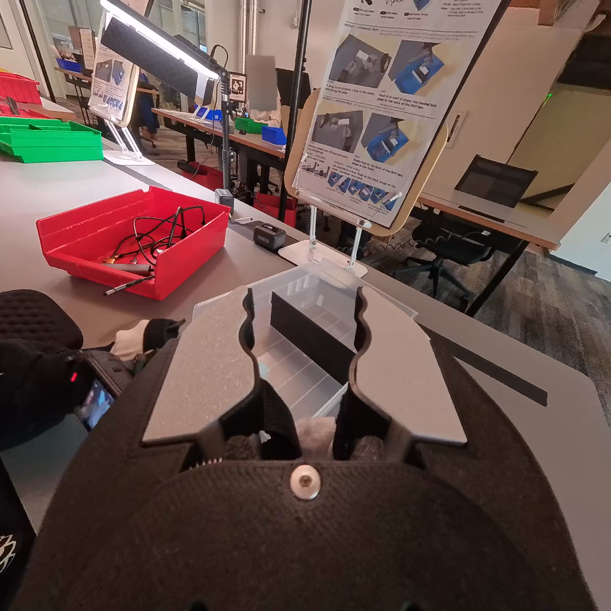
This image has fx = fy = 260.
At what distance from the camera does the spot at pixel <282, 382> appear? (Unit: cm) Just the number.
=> 39.3
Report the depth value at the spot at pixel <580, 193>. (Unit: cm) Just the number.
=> 358.6
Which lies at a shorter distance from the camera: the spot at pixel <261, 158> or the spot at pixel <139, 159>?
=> spot at pixel <139, 159>
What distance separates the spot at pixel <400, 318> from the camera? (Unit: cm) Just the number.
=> 10.3
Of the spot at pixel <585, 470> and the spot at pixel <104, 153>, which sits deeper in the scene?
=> spot at pixel <104, 153>
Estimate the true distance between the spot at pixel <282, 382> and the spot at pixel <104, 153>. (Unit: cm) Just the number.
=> 135.3
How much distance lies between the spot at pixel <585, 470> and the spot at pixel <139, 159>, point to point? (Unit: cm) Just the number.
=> 164.8
